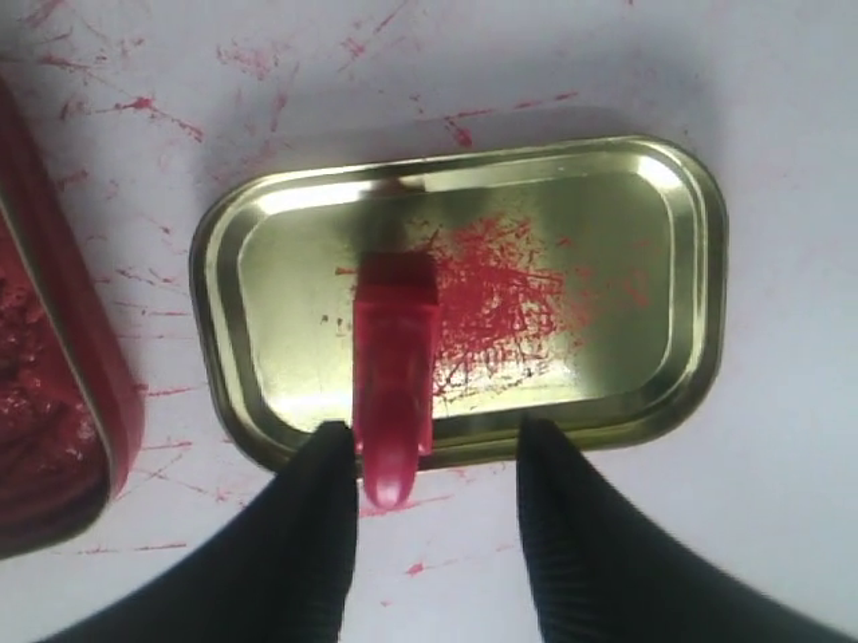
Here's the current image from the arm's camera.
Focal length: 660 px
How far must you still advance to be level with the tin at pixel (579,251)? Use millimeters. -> 69 mm
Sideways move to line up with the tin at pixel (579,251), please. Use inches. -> right: 1.5 in
